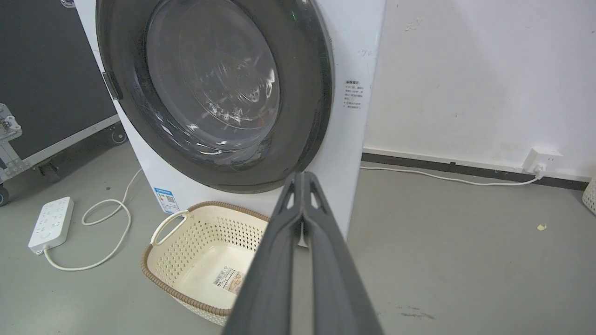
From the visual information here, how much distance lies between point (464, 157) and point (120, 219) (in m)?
1.34

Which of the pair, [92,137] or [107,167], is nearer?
[107,167]

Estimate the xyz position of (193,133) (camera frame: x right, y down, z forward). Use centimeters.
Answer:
(-24.9, -7.9, 54.8)

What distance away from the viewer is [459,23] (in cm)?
70.0

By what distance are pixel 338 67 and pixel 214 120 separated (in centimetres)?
32.8

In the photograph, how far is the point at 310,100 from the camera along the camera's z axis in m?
0.36

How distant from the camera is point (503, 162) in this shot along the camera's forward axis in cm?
89.0

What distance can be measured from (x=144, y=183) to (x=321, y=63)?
97.1 cm

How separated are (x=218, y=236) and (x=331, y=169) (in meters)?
0.42

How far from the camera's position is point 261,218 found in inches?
23.60

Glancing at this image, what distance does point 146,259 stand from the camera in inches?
19.45

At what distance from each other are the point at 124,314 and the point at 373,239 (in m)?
0.70

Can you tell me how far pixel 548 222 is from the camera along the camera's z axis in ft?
2.41

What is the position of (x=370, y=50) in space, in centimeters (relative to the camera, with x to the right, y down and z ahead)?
(11.1, -17.5, 34.1)

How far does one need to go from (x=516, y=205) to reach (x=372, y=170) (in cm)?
53.0

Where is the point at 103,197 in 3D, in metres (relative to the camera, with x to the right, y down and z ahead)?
(-0.784, 0.130, 0.901)

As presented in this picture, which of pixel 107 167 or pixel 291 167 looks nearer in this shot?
pixel 291 167

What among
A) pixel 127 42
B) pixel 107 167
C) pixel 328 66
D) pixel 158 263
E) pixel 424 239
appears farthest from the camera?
pixel 107 167

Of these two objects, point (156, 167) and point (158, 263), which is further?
point (156, 167)

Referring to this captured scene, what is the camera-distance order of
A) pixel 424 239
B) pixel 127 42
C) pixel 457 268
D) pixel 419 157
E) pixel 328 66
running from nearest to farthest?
pixel 328 66, pixel 127 42, pixel 457 268, pixel 424 239, pixel 419 157

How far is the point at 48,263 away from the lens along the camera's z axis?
2.143 ft

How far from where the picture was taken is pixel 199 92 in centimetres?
52.2

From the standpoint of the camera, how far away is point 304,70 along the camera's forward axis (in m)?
0.35
